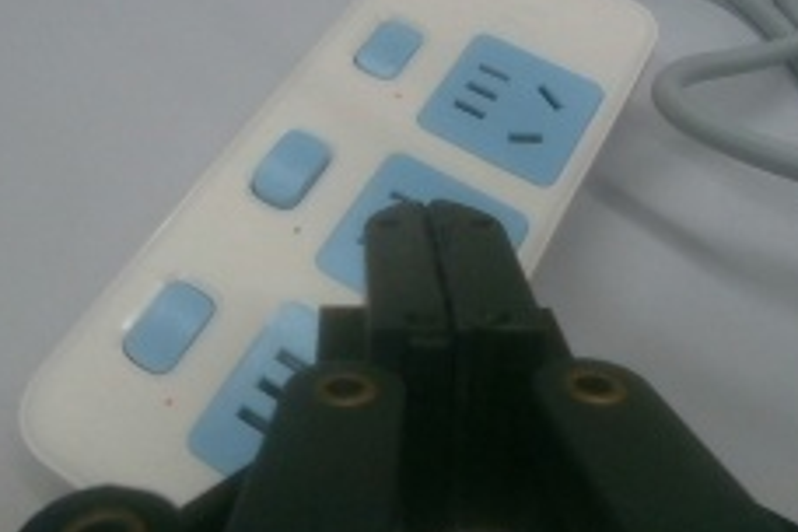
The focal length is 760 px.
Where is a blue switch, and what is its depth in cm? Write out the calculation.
Location: (292, 169)
Opposite edges: (265, 202), (313, 137)
Size in the image = √((313 − 265)² + (202 − 137)²) = 81 px
True size ≈ 1.8 cm
Distance from the camera = focal length × true size ÷ size in the image = 760 × 1.8 ÷ 81 = 16.9 cm
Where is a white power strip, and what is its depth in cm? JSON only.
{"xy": [449, 99], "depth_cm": 17.7}
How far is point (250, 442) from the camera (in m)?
0.136
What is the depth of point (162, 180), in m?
0.198
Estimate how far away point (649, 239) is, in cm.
19.5
